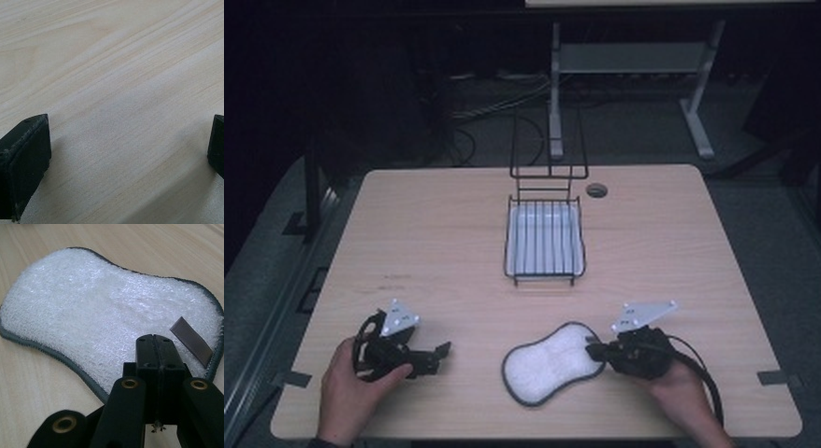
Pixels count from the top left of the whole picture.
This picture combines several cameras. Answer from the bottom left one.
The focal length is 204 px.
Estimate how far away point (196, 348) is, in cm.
10.5
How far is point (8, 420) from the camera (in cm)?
12.7
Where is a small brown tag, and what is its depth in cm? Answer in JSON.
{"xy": [190, 340], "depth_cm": 10.8}
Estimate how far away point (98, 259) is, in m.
0.168
